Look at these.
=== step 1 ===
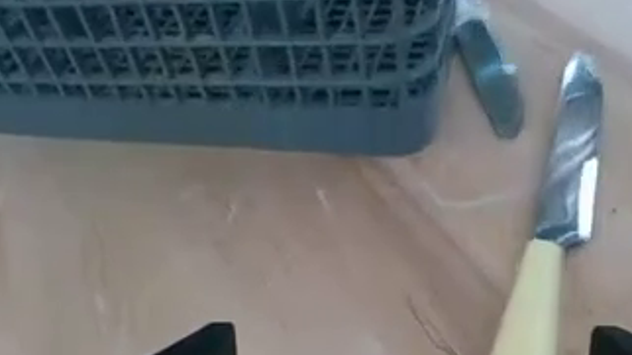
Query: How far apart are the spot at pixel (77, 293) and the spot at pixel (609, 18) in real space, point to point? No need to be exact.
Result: About 228 mm.
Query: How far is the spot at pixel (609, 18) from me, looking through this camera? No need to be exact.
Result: About 264 mm.
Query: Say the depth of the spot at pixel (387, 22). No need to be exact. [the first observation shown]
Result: About 187 mm.
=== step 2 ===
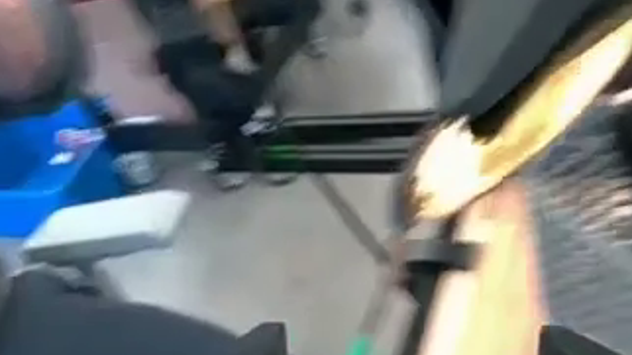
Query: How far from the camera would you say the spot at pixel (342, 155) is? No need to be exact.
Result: About 635 mm.
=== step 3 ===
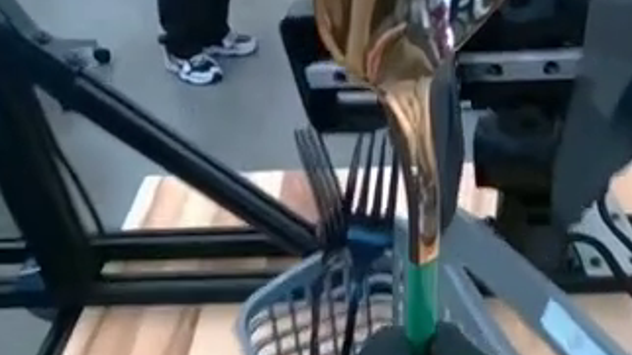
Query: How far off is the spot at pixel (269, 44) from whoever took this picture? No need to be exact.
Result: About 2725 mm.
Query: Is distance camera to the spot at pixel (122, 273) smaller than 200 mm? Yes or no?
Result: No.
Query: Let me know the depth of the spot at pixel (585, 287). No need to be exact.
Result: About 465 mm.
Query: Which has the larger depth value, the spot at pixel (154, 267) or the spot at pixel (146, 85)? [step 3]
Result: The spot at pixel (146, 85).
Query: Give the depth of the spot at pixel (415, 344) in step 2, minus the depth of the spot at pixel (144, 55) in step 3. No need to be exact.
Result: -2295 mm.
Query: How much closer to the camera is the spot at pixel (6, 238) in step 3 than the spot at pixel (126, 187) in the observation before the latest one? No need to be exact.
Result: 1509 mm.
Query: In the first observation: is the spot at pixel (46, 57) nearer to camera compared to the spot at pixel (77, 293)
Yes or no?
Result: No.
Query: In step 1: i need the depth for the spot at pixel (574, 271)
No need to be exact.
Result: About 169 mm.
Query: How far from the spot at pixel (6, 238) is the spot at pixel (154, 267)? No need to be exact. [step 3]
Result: About 144 mm.
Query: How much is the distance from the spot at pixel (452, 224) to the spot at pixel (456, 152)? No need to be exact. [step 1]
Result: About 34 mm.
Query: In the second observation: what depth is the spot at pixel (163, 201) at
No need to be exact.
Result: About 864 mm.
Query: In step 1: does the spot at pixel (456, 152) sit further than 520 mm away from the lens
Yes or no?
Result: No.
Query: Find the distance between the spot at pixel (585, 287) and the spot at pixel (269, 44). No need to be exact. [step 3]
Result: About 2377 mm.
